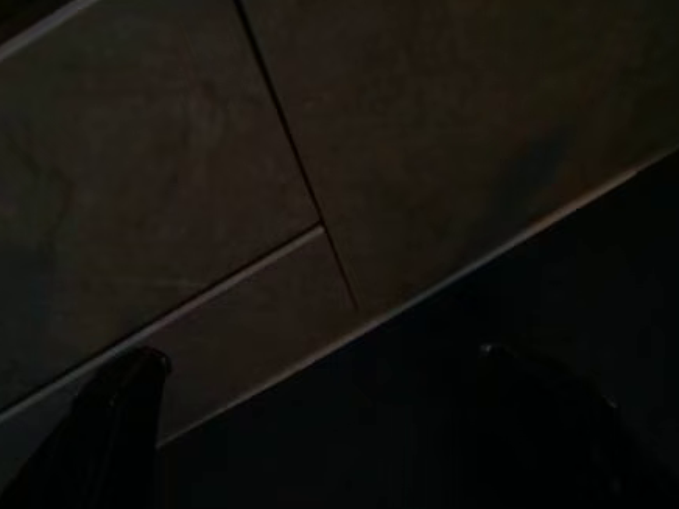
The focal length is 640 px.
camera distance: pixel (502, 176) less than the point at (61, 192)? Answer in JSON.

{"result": false}

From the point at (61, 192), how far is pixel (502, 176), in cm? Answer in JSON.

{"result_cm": 35.0}

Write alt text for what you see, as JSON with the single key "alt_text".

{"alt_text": "Dim view of brownish panels divided by thin seams, with a pale edge running diagonally beside a black area and dark gripper fingers at the bottom."}

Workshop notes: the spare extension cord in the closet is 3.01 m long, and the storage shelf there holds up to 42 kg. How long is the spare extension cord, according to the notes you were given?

The spare extension cord is 3.01 m long.

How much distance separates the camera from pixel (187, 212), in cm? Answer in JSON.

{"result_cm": 34.1}

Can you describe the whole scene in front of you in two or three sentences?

The view is very dark, with brownish flat panels separated by narrow seams filling the upper part. A pale edge runs diagonally across, and below it to the right the area is almost black. My dark gripper fingers are visible near the bottom.

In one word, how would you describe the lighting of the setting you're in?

Dark

